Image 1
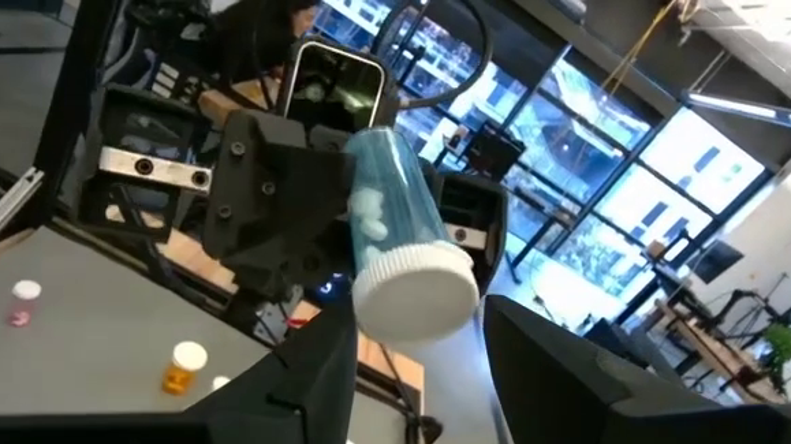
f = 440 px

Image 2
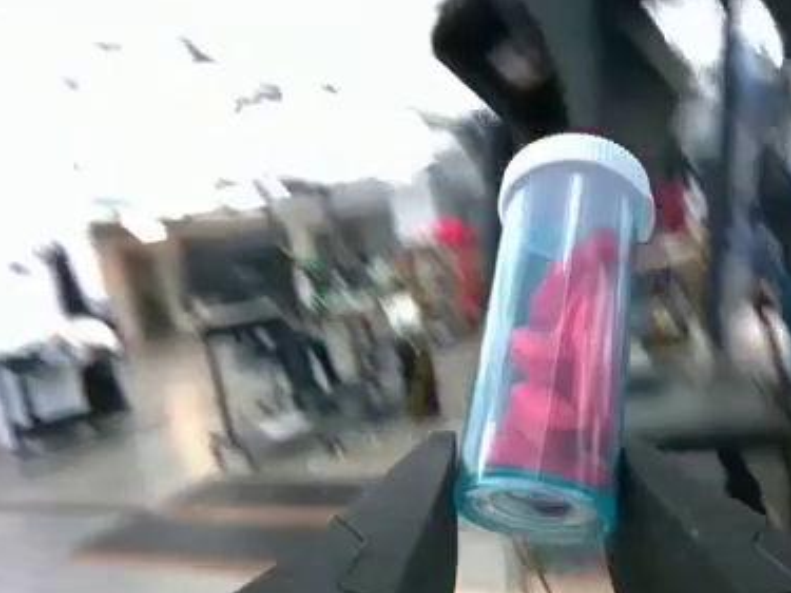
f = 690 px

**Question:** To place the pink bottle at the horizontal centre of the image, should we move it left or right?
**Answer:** Left.

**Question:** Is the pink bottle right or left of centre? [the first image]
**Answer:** Left.

